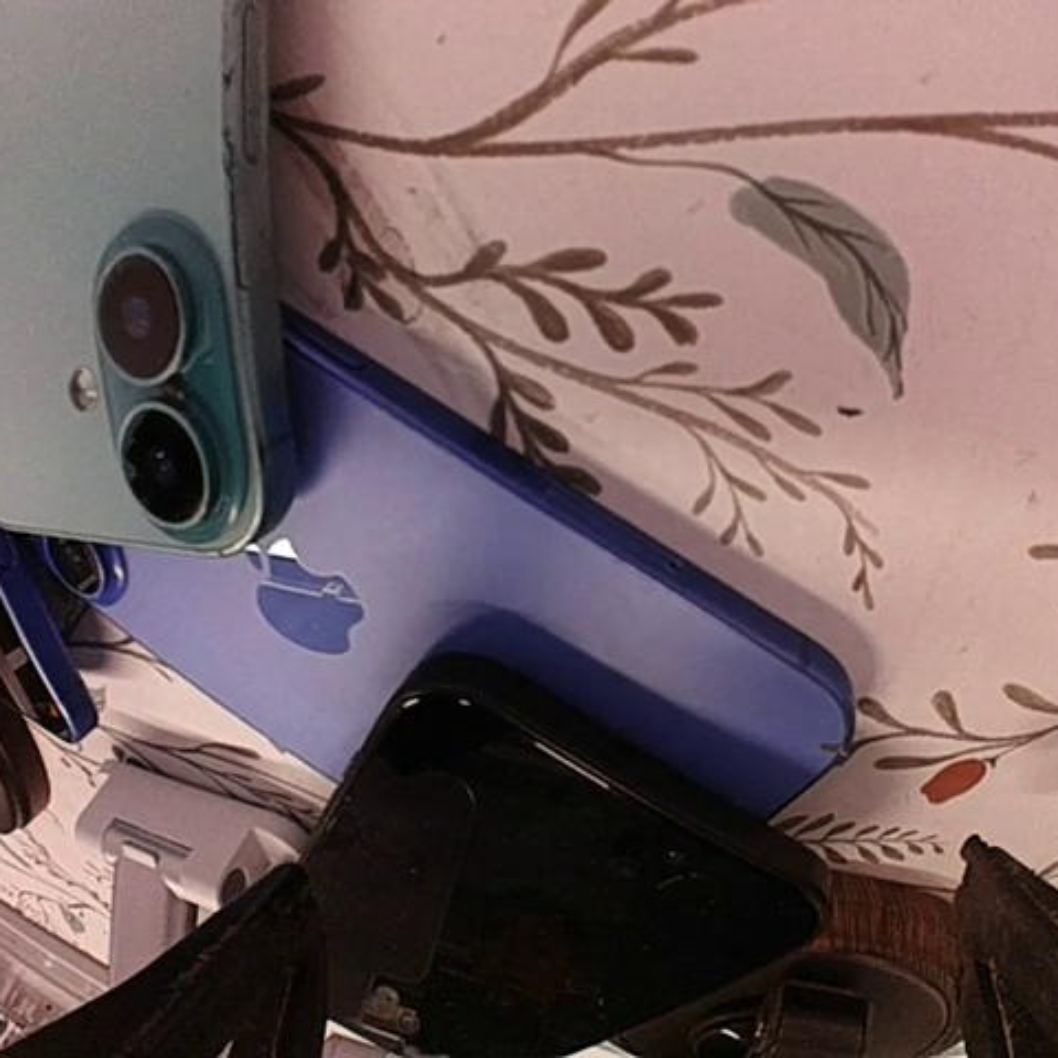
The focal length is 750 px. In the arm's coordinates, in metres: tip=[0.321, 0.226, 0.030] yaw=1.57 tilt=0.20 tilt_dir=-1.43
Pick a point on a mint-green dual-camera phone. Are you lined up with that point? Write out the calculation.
Mint-green dual-camera phone: at (93, 131)
Where the gripper would land: (652, 852)
Error right in the picture ≈ -0.064 m
Error up in the picture ≈ 0.102 m
Picture right, in the arm's axes = (cos(yaw), sin(yaw)) = (cos(1.57), sin(1.57)) = (0.001, 1.000)
Picture up, in the arm's axes = (-sin(yaw), cos(yaw)) = (-1.000, 0.001)
Move = error right × picture right + error up × picture up = -0.064 × (0.001, 1.000) + 0.102 × (-1.000, 0.001) = (-0.102, -0.064) m
Goal = tip + move = (0.321, 0.226) + (-0.102, -0.064) = (0.219, 0.162) m
Length of the move = √((-0.102)² + (-0.064)²) = 0.120 m
Lined up (within 0.02 m)? 0.120 ≥ 0.02, so no
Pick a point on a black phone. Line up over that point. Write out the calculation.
Black phone: at (530, 891)
Where the gripper would land: (652, 852)
Error right in the picture ≈ -0.021 m
Error up in the picture ≈ -0.017 m
Picture right, in the arm's axes = (cos(yaw), sin(yaw)) = (cos(1.57), sin(1.57)) = (0.001, 1.000)
Picture up, in the arm's axes = (-sin(yaw), cos(yaw)) = (-1.000, 0.001)
Move = error right × picture right + error up × picture up = -0.021 × (0.001, 1.000) + (-0.017) × (-1.000, 0.001) = (0.017, -0.021) m
Goal = tip + move = (0.321, 0.226) + (0.017, -0.021) = (0.338, 0.205) m
Length of the move = √(0.017² + (-0.021)²) = 0.027 m
Lined up already (within 0.02 m)? 0.027 ≥ 0.02, so no
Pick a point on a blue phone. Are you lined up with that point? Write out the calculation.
Blue phone: at (428, 541)
Where the gripper would land: (652, 852)
Error right in the picture ≈ -0.029 m
Error up in the picture ≈ 0.046 m
Picture right, in the arm's axes = (cos(yaw), sin(yaw)) = (cos(1.57), sin(1.57)) = (0.001, 1.000)
Picture up, in the arm's axes = (-sin(yaw), cos(yaw)) = (-1.000, 0.001)
Move = error right × picture right + error up × picture up = -0.029 × (0.001, 1.000) + 0.046 × (-1.000, 0.001) = (-0.046, -0.029) m
Goal = tip + move = (0.321, 0.226) + (-0.046, -0.029) = (0.275, 0.197) m
Length of the move = √((-0.046)² + (-0.029)²) = 0.054 m
Lined up (within 0.02 m)? 0.054 ≥ 0.02, so no
